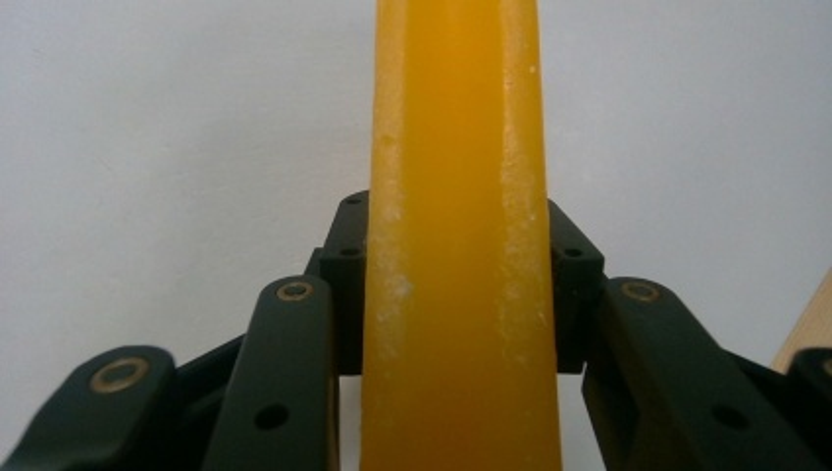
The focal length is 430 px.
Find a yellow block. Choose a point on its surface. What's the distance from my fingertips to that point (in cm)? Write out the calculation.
Where the fingertips would meet: pixel (435, 217), depth ≈ 10.8 cm
Yellow block: pixel (460, 369), depth ≈ 6.6 cm
Forward = object depth − fingertip depth = 6.6 − 10.8 = -4.2 cm
Right of the fingertips ≈ 0.2 cm
Down from the fingertips ≈ 2.5 cm
Straight-line distance = √(forward² + right² + down²) = √((-4.2)² + 0.2² + 2.5²) = 4.9 cm
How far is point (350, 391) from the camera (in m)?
0.121
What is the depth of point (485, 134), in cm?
7.4
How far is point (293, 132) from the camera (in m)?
0.149
